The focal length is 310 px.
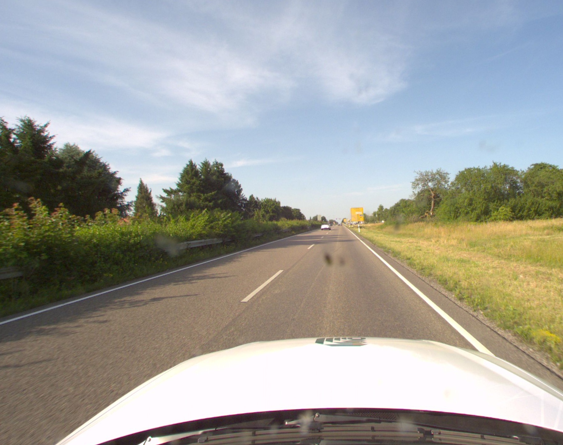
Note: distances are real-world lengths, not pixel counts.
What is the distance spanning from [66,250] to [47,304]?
151 centimetres

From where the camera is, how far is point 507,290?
18.5ft

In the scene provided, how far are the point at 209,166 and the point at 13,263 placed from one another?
7171 cm

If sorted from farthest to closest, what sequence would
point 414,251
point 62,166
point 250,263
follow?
point 62,166 → point 414,251 → point 250,263

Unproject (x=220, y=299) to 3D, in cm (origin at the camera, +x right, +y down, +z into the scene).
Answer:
(-116, 154, 658)

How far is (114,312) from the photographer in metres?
6.09

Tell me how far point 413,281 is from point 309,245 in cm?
1374

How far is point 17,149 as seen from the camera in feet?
110

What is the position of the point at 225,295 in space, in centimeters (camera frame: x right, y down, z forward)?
(-112, 153, 688)

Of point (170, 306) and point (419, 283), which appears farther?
point (419, 283)

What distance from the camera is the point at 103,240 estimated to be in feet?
32.0

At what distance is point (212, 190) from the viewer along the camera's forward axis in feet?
232

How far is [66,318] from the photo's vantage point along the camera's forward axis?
19.5 ft

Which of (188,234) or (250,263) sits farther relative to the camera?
(188,234)

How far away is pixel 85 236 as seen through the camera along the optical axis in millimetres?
9623

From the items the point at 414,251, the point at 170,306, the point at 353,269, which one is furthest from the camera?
the point at 414,251

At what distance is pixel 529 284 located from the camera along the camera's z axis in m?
6.29

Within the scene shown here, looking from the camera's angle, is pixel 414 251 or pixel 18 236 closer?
pixel 18 236

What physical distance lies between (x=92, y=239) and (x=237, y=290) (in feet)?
15.6

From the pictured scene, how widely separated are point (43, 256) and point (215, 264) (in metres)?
5.35

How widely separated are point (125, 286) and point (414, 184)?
57.4 m

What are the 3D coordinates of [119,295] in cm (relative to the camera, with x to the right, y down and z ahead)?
(-345, 158, 757)

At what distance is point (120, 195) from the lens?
4544 cm
